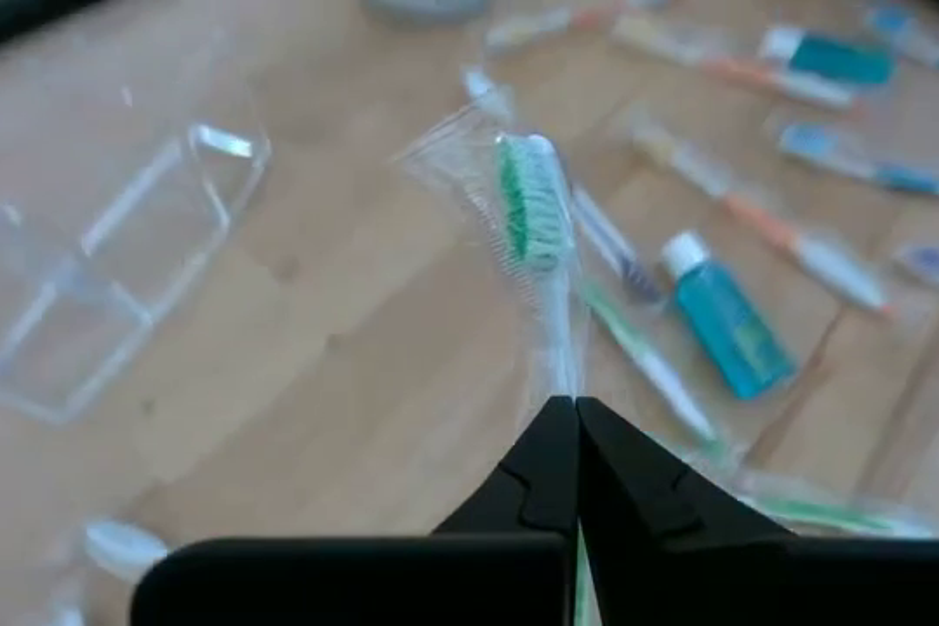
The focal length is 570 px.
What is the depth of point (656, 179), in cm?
34.6
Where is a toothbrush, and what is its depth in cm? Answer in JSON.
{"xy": [818, 251], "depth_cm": 33.0}
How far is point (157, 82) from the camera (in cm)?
34.6
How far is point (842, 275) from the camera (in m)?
0.323
